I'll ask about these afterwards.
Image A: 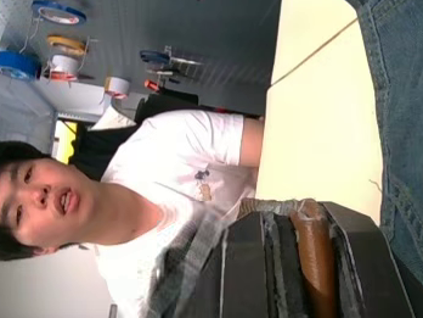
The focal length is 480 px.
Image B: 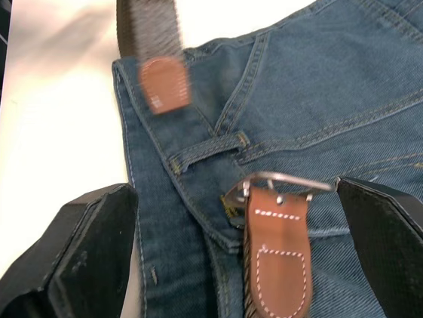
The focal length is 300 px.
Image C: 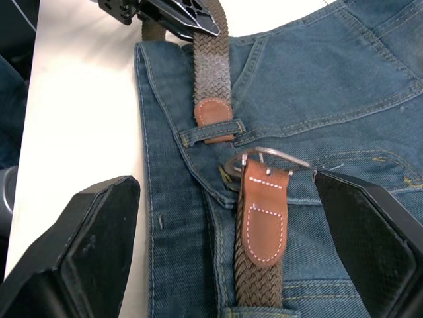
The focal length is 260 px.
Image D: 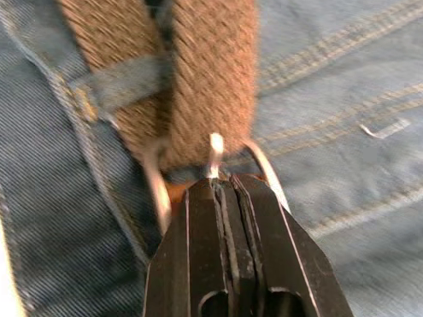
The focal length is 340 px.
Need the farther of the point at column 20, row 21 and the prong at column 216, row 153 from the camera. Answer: That would be the point at column 20, row 21.
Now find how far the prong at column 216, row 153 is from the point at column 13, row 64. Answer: About 0.093 meters apart.
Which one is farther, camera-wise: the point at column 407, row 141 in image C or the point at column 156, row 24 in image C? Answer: The point at column 156, row 24 in image C is the farther one.
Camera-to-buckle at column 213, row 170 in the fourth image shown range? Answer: 0.104 meters.
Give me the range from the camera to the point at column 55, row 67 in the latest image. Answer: Looks like 0.125 meters.
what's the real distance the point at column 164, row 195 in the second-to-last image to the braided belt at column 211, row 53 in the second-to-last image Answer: 0.126 meters or so.
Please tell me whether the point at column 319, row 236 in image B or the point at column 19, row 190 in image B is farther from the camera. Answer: the point at column 19, row 190 in image B
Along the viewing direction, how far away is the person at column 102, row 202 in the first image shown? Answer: The camera is 0.881 meters from the person at column 102, row 202 in the first image shown.
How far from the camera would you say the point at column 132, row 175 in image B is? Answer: Somewhere near 0.197 meters.
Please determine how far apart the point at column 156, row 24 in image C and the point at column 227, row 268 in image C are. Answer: Looks like 0.222 meters.
